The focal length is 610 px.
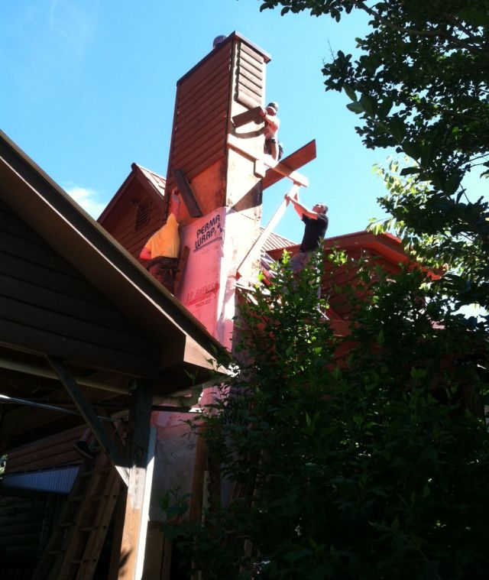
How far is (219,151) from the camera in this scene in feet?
35.3

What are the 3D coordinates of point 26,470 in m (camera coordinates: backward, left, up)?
(-12.70, 4.53, -3.74)

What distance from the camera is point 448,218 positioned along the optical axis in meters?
4.22

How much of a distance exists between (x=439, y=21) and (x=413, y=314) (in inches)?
95.0

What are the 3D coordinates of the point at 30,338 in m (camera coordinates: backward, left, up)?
(-4.77, 1.66, -0.38)

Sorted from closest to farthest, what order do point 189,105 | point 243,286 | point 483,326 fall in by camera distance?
point 483,326 < point 243,286 < point 189,105

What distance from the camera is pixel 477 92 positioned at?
17.5 feet

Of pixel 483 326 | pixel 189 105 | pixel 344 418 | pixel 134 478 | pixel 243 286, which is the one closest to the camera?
pixel 344 418

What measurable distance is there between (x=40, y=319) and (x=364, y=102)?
298cm

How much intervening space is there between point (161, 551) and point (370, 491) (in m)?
5.57

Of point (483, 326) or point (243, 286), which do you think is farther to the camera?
point (243, 286)

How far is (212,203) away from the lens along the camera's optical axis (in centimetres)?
1027

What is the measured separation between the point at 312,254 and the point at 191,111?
773cm

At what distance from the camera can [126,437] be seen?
5.18 metres

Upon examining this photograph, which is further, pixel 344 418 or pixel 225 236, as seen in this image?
pixel 225 236

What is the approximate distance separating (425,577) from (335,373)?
1.29 m

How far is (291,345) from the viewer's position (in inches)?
195

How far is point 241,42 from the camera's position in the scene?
12125 mm

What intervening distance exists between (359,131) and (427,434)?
9.41 ft

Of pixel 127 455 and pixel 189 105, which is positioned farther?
pixel 189 105

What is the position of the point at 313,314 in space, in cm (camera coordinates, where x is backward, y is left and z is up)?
(-516, -58, -21)

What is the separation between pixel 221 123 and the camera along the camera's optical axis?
437 inches

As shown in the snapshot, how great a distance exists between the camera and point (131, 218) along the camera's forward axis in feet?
51.4
